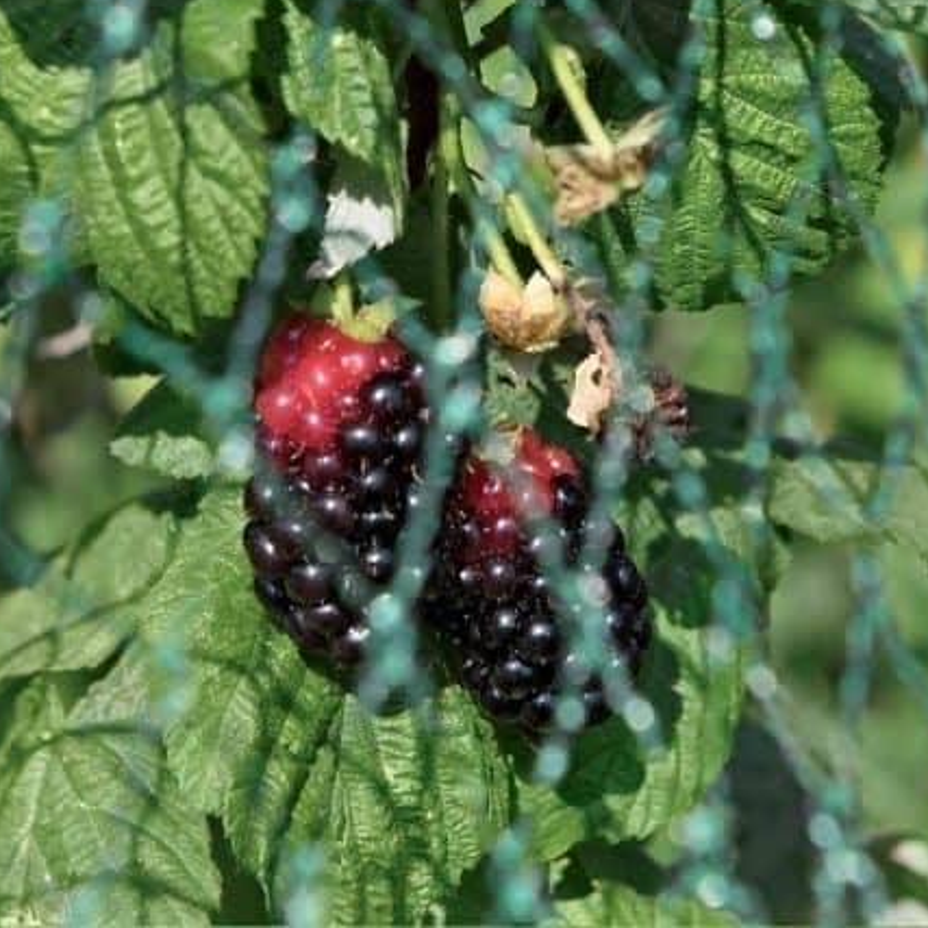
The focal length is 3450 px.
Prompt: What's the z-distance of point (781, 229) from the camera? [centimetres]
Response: 30.7 centimetres

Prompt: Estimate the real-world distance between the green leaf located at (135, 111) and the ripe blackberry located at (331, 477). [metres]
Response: 0.034 metres

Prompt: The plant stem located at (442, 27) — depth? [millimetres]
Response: 294 millimetres

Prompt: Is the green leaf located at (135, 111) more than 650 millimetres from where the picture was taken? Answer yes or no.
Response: No

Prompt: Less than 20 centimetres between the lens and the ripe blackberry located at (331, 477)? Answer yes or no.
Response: No

